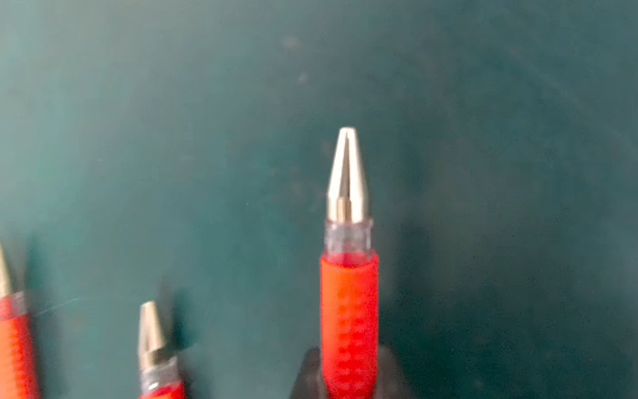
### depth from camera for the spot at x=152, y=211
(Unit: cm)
13.6

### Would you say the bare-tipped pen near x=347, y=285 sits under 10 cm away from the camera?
Yes

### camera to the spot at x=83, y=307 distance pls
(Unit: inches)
6.0

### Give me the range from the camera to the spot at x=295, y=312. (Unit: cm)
11.5

